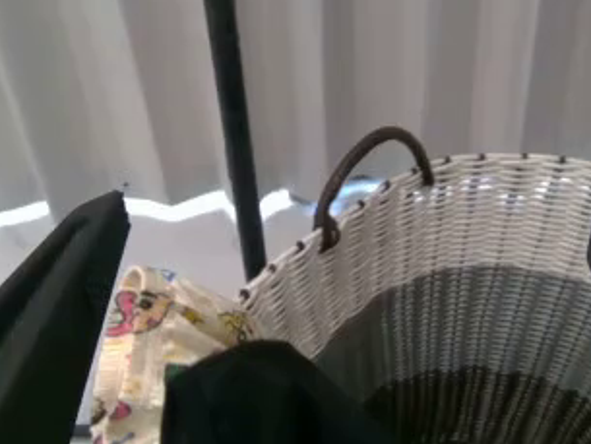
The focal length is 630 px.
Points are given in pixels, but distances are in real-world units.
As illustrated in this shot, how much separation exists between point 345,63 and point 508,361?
0.670 metres

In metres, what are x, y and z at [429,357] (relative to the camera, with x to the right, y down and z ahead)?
(0.163, 0.165, 0.758)

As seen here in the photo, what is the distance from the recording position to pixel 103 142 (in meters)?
1.321

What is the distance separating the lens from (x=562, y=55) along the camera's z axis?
3.822 ft

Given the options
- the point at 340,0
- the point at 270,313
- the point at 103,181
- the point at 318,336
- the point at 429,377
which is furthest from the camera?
the point at 103,181

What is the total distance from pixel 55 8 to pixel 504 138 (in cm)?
90.8

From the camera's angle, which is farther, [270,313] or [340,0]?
[340,0]

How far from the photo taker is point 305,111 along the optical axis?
49.43 inches

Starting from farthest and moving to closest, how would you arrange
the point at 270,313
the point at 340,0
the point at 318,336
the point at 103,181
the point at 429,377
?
the point at 103,181 → the point at 340,0 → the point at 429,377 → the point at 318,336 → the point at 270,313

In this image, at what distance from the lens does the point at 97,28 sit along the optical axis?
45.95 inches

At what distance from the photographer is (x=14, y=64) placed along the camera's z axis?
120.2 cm

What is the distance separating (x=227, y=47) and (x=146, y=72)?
29.18 inches

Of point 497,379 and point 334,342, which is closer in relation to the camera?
point 334,342

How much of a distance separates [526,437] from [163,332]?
1.884 feet

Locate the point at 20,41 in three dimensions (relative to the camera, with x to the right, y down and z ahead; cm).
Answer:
(-51.4, -33.7, 118.5)

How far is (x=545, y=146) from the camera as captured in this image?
1.280 meters

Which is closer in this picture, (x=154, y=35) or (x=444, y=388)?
(x=444, y=388)

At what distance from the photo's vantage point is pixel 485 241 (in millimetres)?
681

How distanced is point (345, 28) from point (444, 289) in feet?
2.079

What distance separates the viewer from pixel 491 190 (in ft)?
2.109

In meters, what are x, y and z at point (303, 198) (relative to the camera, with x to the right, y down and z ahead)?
(0.018, -0.050, 1.375)

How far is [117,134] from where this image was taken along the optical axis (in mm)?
1305

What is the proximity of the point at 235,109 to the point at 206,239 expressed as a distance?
2.505ft
